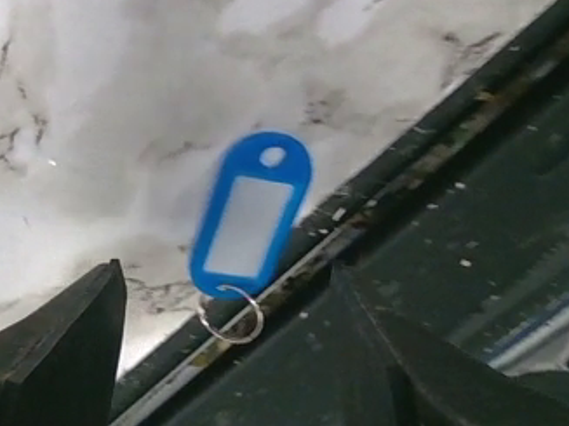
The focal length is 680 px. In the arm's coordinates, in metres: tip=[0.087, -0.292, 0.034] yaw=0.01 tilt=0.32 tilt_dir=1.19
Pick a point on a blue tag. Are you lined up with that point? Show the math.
Blue tag: pixel (263, 179)
Where the gripper would land: (217, 220)
Error right in the image ~ 0.011 m
Error up in the image ~ 0.012 m
Image right, in the arm's axes = (cos(yaw), sin(yaw)) = (cos(0.01), sin(0.01)) = (1.000, 0.010)
Image up, in the arm's axes = (-sin(yaw), cos(yaw)) = (-0.010, 1.000)
Move = error right * image right + error up * image up = 0.011 * (1.000, 0.010) + 0.012 * (-0.010, 1.000) = (0.011, 0.012) m
Goal = tip + move = (0.087, -0.292) + (0.011, 0.012) = (0.098, -0.280) m
Length of the move = sqrt(0.011**2 + 0.012**2) = 0.016 m
Lined up (within 0.02 m)? 0.016 < 0.02, so yes
